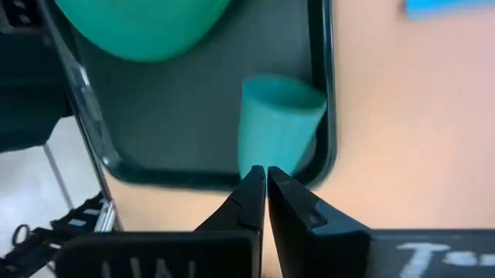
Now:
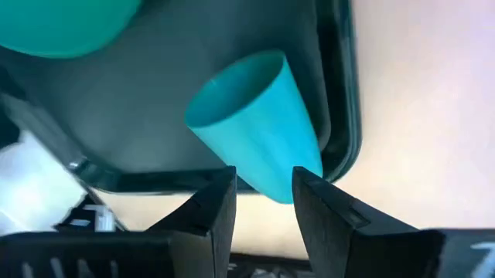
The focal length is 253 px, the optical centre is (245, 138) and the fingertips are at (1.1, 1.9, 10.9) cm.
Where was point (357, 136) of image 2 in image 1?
[333, 155]
